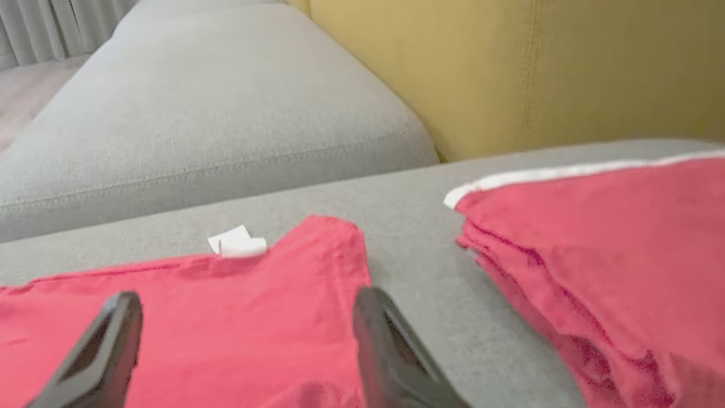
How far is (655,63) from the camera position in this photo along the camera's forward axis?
56.0 centimetres

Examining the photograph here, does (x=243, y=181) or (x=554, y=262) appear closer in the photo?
(x=554, y=262)

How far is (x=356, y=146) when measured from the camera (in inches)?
23.60

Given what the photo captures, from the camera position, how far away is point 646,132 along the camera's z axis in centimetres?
58.8

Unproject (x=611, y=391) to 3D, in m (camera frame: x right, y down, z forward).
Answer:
(0.087, 0.067, 0.206)

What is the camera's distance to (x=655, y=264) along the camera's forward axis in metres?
0.228

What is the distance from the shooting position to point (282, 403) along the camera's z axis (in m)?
0.169

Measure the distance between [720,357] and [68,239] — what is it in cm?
36.5

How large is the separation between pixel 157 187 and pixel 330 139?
7.63 inches

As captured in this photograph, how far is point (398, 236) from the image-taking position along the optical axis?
1.060 ft

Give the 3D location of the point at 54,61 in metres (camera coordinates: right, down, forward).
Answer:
(-1.895, -0.912, 3.126)

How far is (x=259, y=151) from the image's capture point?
579 millimetres

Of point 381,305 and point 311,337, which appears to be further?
point 311,337

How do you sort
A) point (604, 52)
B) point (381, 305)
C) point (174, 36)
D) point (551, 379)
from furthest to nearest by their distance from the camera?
1. point (174, 36)
2. point (604, 52)
3. point (551, 379)
4. point (381, 305)

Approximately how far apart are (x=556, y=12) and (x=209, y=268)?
40.2cm

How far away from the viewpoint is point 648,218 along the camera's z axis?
25.8 cm

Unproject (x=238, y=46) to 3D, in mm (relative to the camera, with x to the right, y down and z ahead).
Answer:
(-215, -275, 943)

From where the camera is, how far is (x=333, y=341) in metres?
0.233

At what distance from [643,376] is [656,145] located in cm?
34.2

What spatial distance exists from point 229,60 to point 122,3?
283.9cm

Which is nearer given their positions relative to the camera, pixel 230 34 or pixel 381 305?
pixel 381 305

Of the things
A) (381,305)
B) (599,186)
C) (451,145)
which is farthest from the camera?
(451,145)

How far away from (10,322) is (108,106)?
52.0 centimetres
